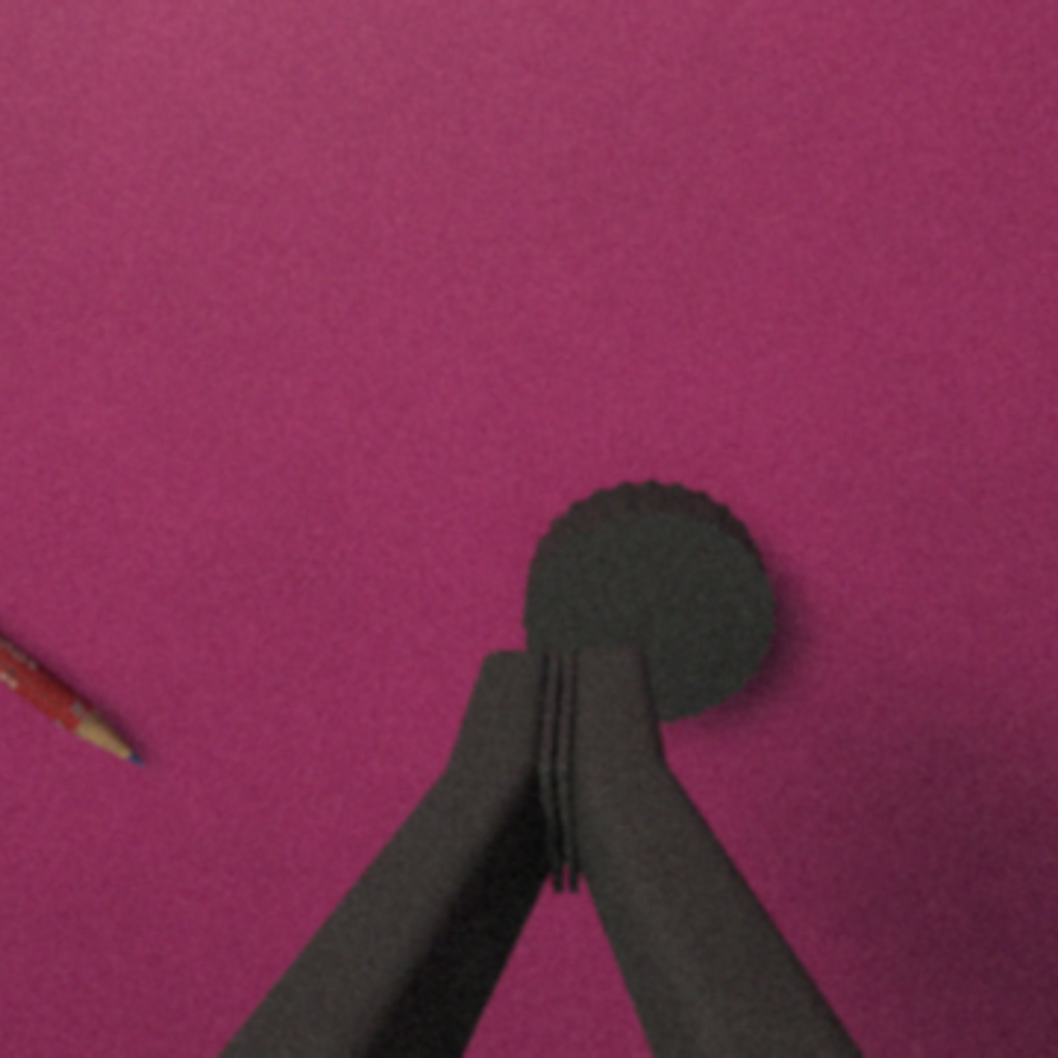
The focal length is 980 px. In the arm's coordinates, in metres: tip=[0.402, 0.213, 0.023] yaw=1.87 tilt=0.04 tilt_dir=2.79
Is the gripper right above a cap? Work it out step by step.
Cap: at (653, 589)
Spot straight below the gripper: (575, 434)
Offset right in the image ≈ 0.016 m
Offset up in the image ≈ -0.031 m
Image right, in the arm's axes = (cos(yaw), sin(yaw)) = (cos(1.87), sin(1.87)) = (-0.295, 0.956)
Image up, in the arm's axes = (-sin(yaw), cos(yaw)) = (-0.956, -0.295)
Move = offset right · image right + offset up · image up = 0.016 · (-0.295, 0.956) + (-0.031) · (-0.956, -0.295) = (0.025, 0.024) m
Target = tip + move = (0.402, 0.213) + (0.025, 0.024) = (0.427, 0.237) m
Length of the move = √(0.025² + 0.024²) = 0.035 m
Lined up (within 0.02 m)? 0.035 ≥ 0.02, so no
